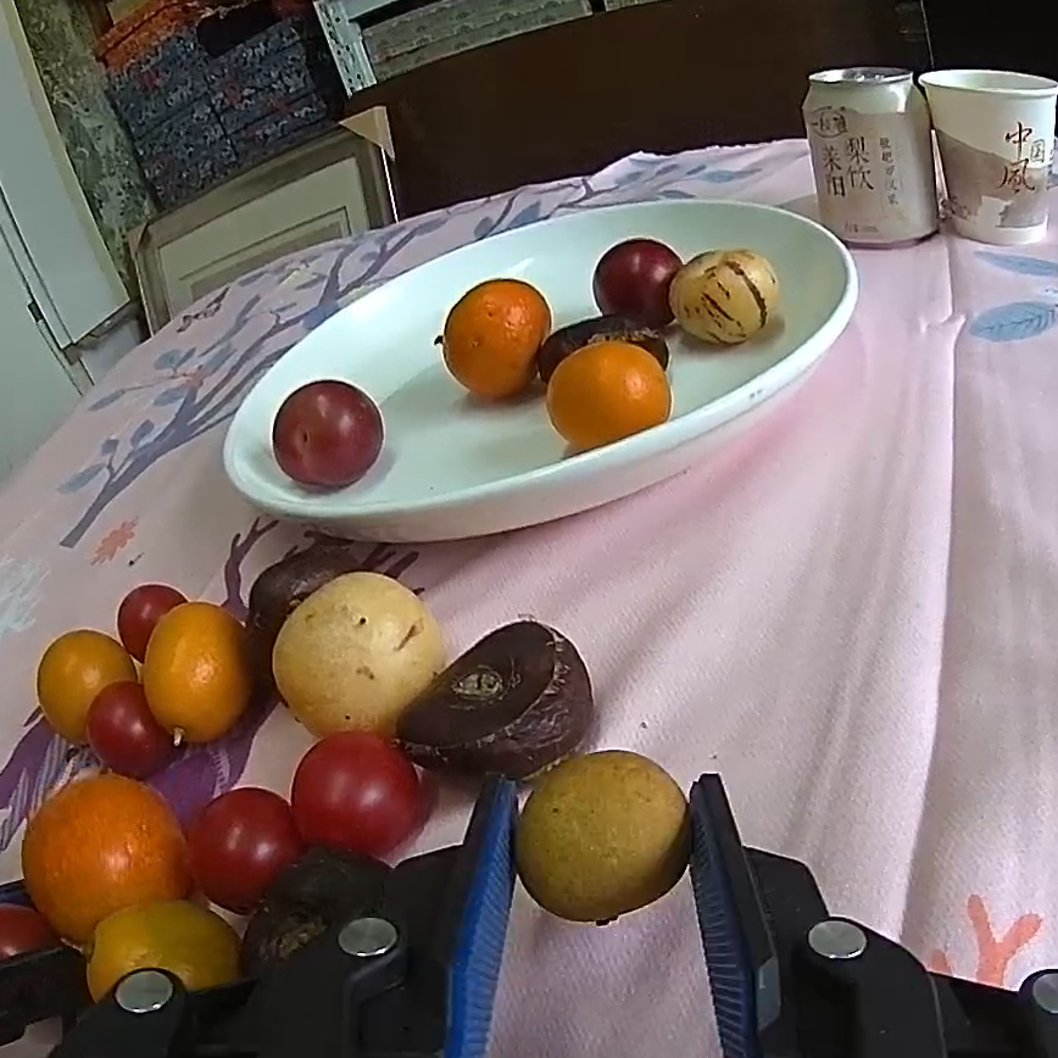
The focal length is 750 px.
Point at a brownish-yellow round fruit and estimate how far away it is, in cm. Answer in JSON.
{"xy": [601, 835], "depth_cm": 10.6}
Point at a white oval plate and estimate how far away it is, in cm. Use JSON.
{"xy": [759, 388], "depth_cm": 19.2}
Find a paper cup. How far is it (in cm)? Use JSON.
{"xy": [994, 156], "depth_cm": 26.9}
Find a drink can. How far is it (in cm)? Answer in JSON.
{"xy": [869, 159], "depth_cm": 29.5}
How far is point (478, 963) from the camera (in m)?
0.08
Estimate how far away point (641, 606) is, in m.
0.20
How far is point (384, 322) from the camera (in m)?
0.35
